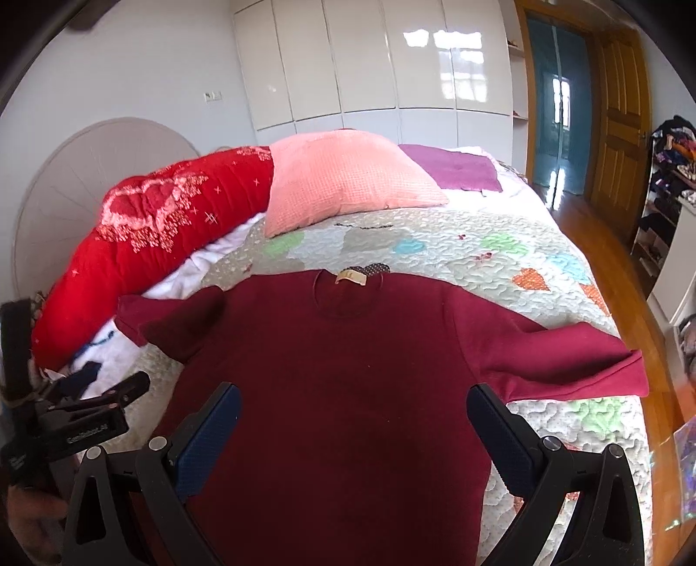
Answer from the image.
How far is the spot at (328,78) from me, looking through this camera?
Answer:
~58.6in
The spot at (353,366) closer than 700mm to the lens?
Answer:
yes
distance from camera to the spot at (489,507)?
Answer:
~6.2in
